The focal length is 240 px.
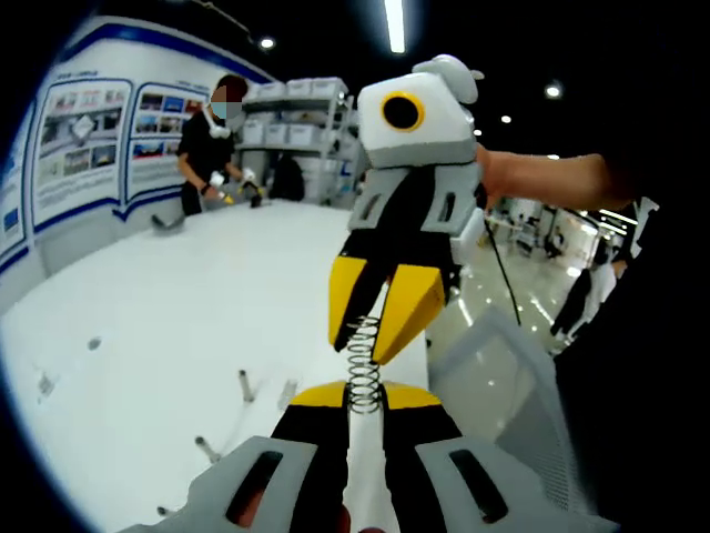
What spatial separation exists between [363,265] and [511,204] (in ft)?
21.90

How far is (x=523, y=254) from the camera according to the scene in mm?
4970

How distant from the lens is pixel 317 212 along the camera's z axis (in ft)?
4.81

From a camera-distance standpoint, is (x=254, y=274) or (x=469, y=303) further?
(x=469, y=303)

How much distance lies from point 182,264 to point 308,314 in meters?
0.44

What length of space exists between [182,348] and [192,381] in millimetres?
80

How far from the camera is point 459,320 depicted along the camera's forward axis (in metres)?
2.07

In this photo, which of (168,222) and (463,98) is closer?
(463,98)

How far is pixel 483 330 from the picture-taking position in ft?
1.09

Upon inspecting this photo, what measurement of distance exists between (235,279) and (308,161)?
2129mm

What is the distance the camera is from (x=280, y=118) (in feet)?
9.90

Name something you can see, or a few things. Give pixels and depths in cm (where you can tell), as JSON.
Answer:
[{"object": "spring", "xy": [363, 368]}, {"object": "person", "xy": [216, 146], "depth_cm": 109.1}]

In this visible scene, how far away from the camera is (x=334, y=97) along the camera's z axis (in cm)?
179.0

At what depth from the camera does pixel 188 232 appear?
0.80 meters

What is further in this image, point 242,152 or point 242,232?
point 242,152

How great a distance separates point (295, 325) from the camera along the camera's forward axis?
0.43m

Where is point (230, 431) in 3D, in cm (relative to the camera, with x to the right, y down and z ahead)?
(-15.9, 19.8, 21.0)

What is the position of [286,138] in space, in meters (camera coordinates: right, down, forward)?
(-0.777, -1.441, 2.178)
